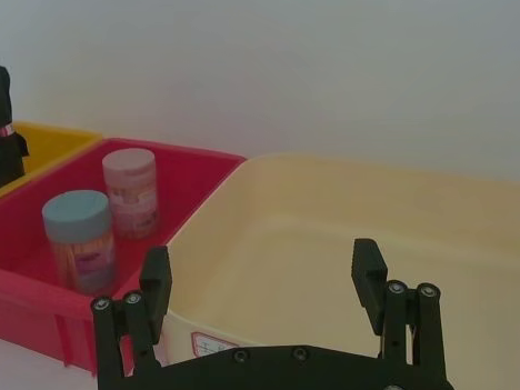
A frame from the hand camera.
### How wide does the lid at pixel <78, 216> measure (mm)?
48mm

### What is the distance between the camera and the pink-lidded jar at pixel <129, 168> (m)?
0.400m

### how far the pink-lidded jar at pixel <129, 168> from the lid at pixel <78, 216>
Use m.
0.087m

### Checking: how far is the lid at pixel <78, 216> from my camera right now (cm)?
32.2cm

